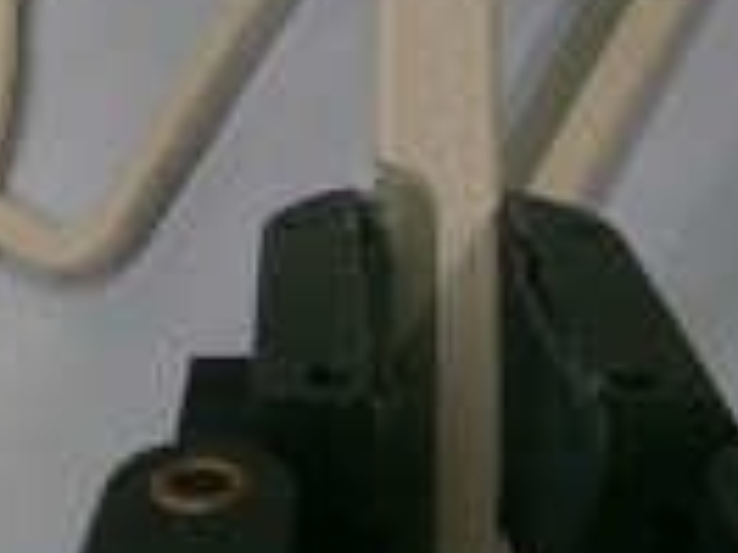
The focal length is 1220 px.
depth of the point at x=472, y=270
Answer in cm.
About 9.1 centimeters.
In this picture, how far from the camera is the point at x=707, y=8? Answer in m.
Somewhere near 0.174 meters.
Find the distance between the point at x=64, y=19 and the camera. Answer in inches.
That's 7.7 inches.
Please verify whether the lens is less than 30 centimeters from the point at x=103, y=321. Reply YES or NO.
YES.
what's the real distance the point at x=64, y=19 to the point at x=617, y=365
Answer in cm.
roughly 14.6 centimeters
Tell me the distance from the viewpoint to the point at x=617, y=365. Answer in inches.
Looks like 3.0 inches.
